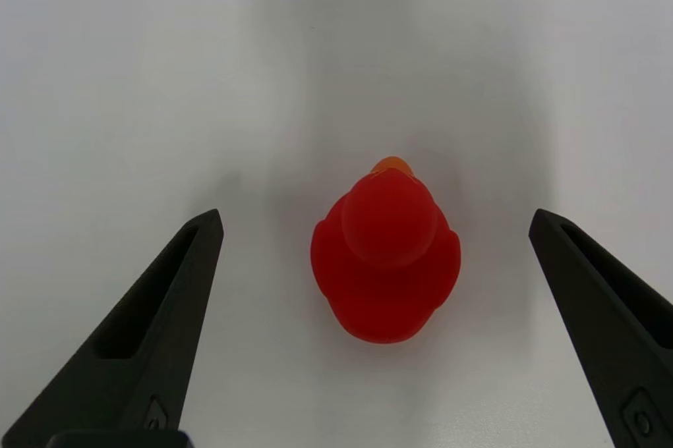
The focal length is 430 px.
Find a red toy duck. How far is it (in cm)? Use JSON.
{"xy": [385, 244], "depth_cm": 11.3}
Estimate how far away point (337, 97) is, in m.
0.165
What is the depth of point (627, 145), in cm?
15.8
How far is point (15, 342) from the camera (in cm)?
15.6
